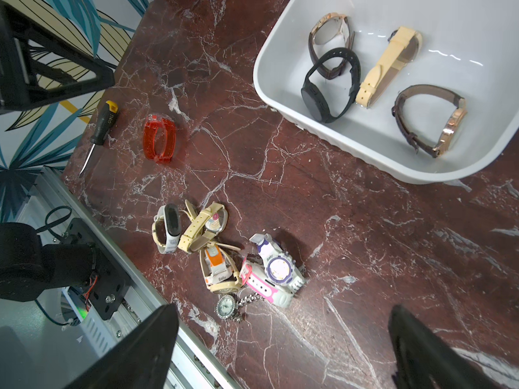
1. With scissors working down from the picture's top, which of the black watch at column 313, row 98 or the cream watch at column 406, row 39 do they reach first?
the cream watch
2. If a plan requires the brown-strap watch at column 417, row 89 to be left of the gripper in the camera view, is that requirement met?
no
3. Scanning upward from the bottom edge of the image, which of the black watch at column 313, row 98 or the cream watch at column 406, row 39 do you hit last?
the cream watch
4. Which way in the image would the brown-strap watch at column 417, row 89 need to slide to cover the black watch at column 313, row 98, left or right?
left
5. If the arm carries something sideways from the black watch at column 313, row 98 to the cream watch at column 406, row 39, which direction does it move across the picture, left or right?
right
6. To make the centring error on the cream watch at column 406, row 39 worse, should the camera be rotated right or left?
left
